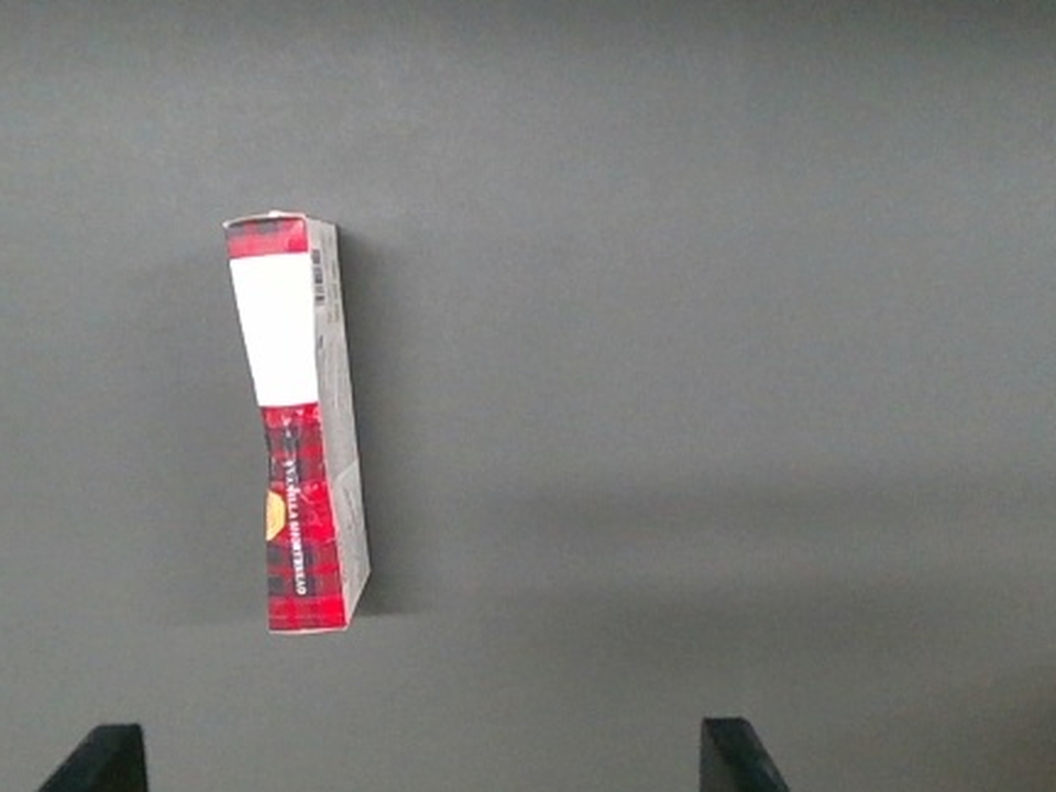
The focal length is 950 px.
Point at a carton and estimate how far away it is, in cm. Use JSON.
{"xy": [299, 429], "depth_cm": 46.7}
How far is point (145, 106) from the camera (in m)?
0.51
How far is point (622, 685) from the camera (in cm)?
58.0
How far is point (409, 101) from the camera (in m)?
0.51
